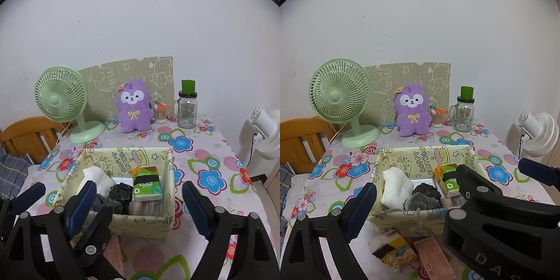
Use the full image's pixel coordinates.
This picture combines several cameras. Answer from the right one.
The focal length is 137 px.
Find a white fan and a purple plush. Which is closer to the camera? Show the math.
White fan: pixel (537, 133), depth ≈ 57.9 cm
Purple plush: pixel (412, 111), depth ≈ 49.9 cm
Compare the depths: 49.9 < 57.9
Answer: purple plush
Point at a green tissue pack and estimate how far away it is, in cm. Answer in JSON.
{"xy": [446, 180], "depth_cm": 24.8}
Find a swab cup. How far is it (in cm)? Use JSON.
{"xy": [436, 118], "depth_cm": 57.3}
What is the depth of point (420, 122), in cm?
51.0
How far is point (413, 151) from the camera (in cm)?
28.0
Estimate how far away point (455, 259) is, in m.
0.169
